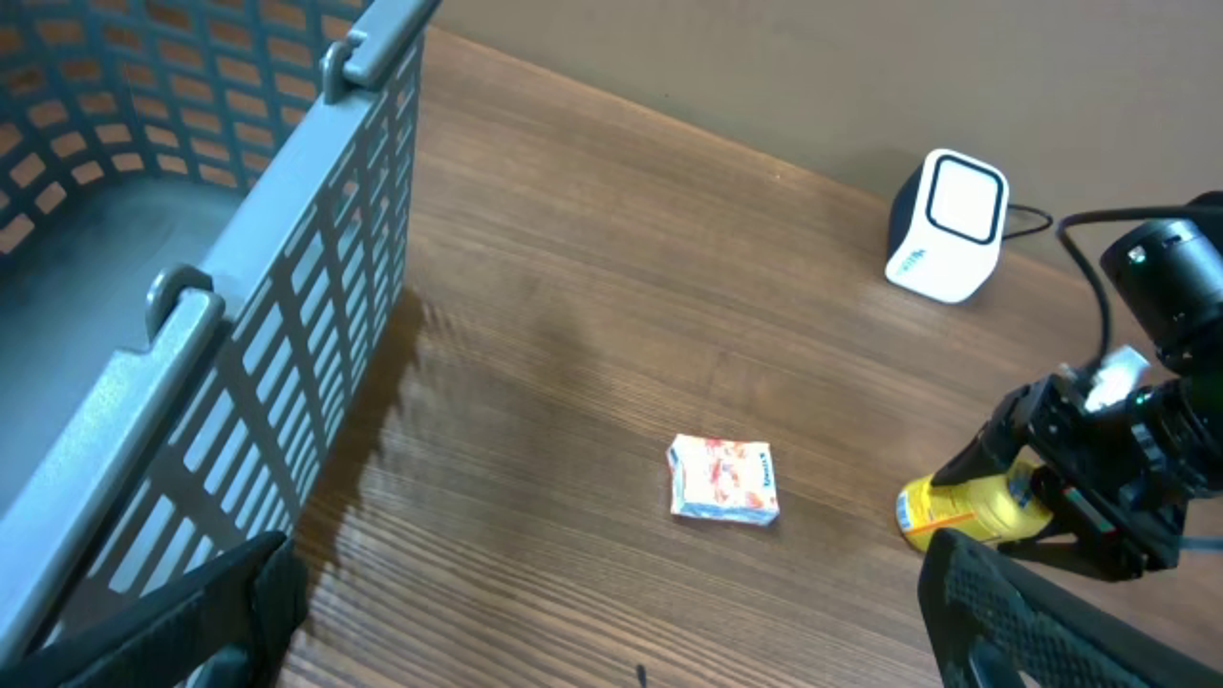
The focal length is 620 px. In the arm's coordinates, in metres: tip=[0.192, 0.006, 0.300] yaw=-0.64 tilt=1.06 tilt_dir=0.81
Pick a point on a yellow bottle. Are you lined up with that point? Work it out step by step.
Yellow bottle: pixel (986, 507)
Spot straight below the gripper: below the picture
Gap right in the picture ~ 0.295 m
Gap up in the picture ~ 0.108 m
Picture right, in the arm's axes = (cos(yaw), sin(yaw)) = (cos(-0.64), sin(-0.64)) = (0.802, -0.597)
Picture up, in the arm's axes = (-sin(yaw), cos(yaw)) = (0.597, 0.802)
Move = gap right * picture right + gap up * picture up = 0.295 * (0.802, -0.597) + 0.108 * (0.597, 0.802) = (0.301, -0.089) m
New position = tip + move = (0.192, 0.006) + (0.301, -0.089) = (0.493, -0.083) m
Distance to move = sqrt(0.301**2 + (-0.089)**2) = 0.314 m
Lined up (within 0.02 m)? 0.314 >= 0.02, so no
